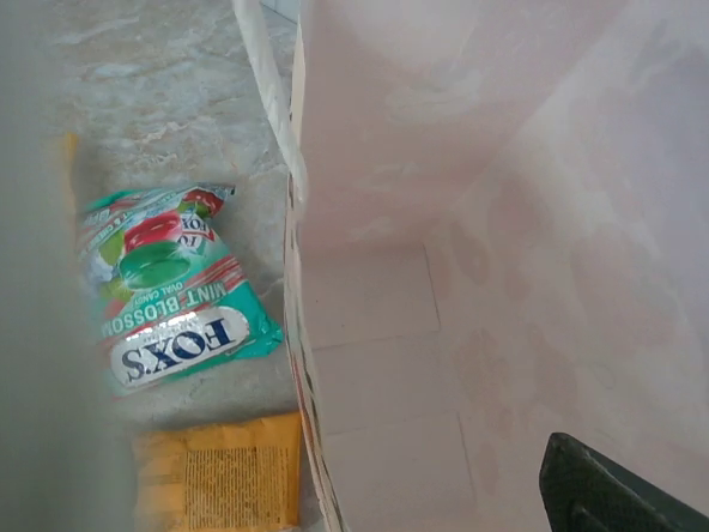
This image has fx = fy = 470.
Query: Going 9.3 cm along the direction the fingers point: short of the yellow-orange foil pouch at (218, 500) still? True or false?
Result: True
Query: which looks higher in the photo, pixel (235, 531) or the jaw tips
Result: The jaw tips
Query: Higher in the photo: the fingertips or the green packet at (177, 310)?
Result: The green packet at (177, 310)
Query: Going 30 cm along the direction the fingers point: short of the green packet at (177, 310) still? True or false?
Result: False
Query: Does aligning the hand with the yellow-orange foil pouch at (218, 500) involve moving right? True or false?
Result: False
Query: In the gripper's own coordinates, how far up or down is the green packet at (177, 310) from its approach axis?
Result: 7.5 cm down
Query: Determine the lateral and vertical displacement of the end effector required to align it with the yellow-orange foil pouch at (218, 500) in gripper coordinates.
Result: 7.3 cm to the left, then 17.2 cm down
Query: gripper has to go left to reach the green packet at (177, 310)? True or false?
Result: True
